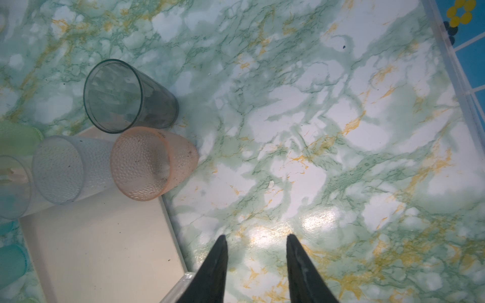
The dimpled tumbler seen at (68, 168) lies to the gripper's left.
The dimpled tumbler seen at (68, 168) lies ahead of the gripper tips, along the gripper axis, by 0.10 metres.
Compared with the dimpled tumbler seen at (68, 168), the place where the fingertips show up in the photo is lower.
